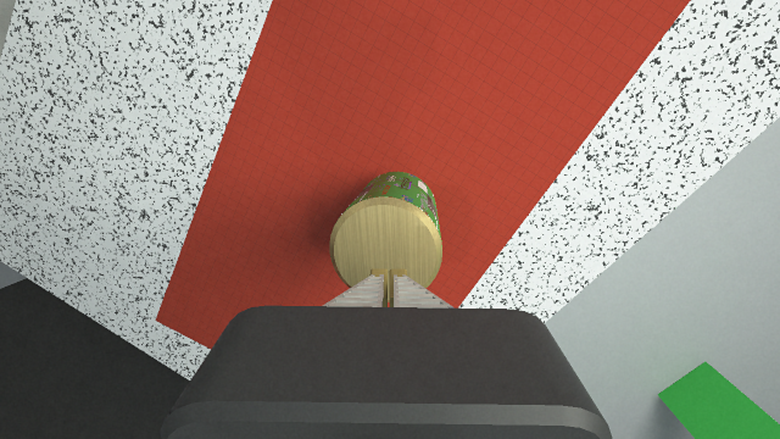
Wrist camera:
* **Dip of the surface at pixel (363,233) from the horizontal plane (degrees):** 0
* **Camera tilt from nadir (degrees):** 18
